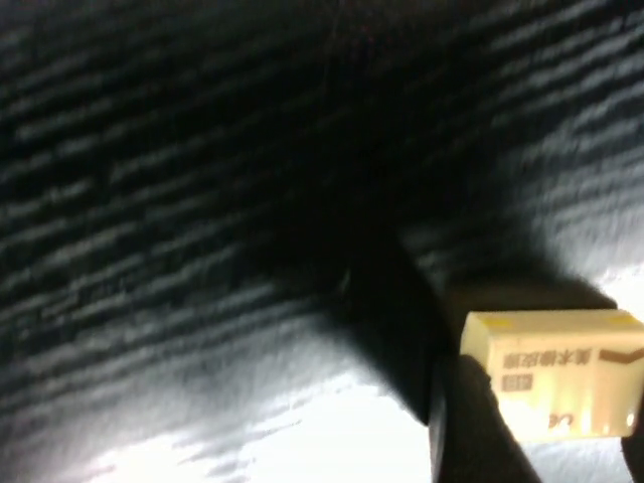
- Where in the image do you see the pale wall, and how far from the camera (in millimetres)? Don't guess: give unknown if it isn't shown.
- unknown
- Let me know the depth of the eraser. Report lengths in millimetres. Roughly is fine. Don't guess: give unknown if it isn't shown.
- around 106 mm
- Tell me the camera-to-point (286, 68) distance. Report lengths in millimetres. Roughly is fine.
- around 105 mm
